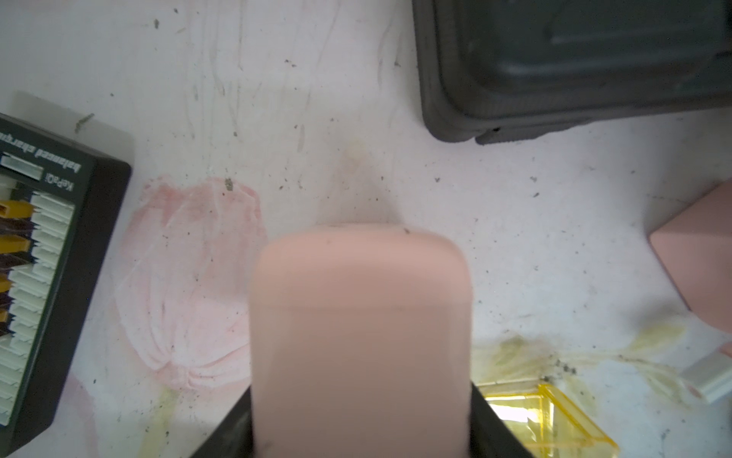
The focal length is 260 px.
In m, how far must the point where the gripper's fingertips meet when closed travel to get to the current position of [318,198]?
0.08

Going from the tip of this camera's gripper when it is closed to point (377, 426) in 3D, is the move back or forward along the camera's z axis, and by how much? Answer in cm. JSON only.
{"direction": "back", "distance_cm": 4.0}

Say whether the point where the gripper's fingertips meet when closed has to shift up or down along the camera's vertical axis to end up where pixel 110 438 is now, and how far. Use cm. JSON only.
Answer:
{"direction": "down", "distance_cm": 6.0}

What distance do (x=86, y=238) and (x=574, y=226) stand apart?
0.24 meters

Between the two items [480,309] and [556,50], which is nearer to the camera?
[556,50]

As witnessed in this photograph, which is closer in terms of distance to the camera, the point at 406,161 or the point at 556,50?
the point at 556,50

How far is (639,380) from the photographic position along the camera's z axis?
0.435 ft

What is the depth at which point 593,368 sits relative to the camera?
0.436 ft

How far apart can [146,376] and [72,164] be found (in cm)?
10.6

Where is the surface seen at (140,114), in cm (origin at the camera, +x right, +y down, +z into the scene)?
(-11.6, -5.3, 13.4)

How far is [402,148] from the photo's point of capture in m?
0.13

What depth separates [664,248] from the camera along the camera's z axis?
0.407ft

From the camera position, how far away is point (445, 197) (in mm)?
132

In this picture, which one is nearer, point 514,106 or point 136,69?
point 514,106

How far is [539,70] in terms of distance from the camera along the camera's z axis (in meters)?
0.07

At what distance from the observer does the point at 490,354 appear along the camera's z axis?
134 mm

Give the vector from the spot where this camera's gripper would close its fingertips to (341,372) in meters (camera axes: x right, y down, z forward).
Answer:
(-0.004, -0.021, -0.041)

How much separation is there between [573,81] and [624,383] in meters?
0.15

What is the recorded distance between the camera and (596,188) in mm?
130

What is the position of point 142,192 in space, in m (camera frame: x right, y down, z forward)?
(-0.115, -0.015, 0.135)

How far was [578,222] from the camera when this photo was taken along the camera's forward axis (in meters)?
0.13

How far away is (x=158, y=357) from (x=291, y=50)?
16.7 cm

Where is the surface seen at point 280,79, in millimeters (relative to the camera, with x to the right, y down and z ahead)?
(-41, -69, 132)

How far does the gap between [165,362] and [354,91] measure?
168 mm
